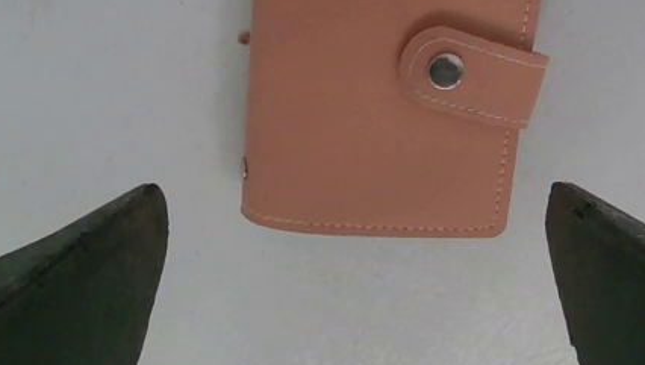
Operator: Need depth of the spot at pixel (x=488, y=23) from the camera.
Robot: Roughly 167 mm.
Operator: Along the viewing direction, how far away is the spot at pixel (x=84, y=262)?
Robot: It's roughly 109 mm from the lens.
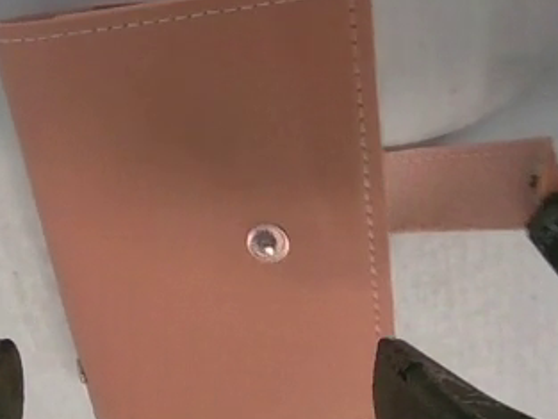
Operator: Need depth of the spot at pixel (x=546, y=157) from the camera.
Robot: Roughly 183 mm.
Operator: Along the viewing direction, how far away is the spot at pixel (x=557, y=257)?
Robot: It's roughly 178 mm from the lens.
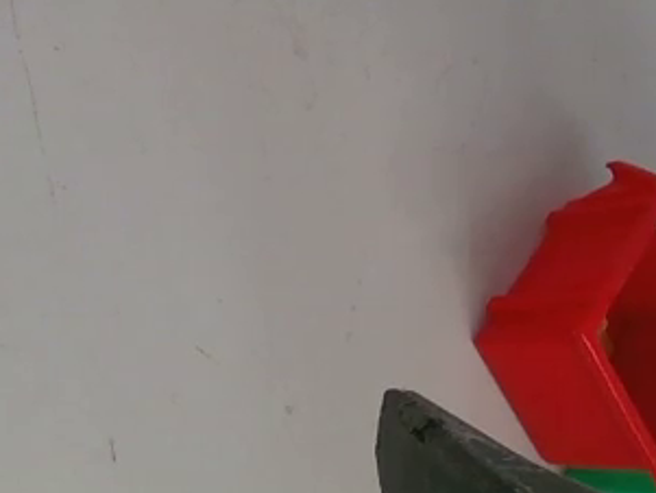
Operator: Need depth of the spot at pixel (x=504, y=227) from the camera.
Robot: Roughly 621 mm.
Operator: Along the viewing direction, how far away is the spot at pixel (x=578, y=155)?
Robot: It's roughly 691 mm from the lens.
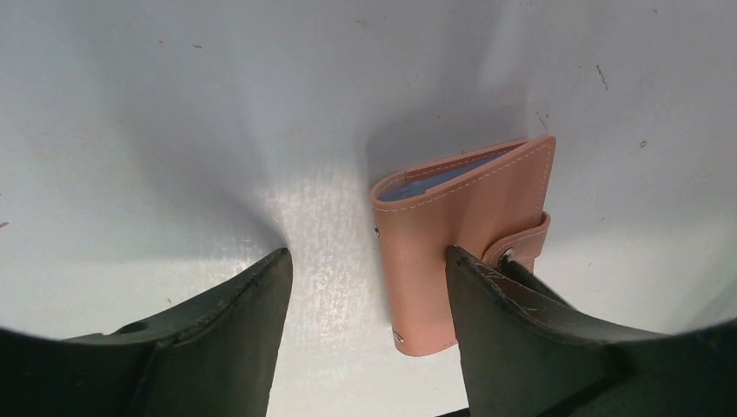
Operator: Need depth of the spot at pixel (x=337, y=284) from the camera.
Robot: Roughly 171 mm.
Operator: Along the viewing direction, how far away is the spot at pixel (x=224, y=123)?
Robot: It's roughly 112 mm from the lens.
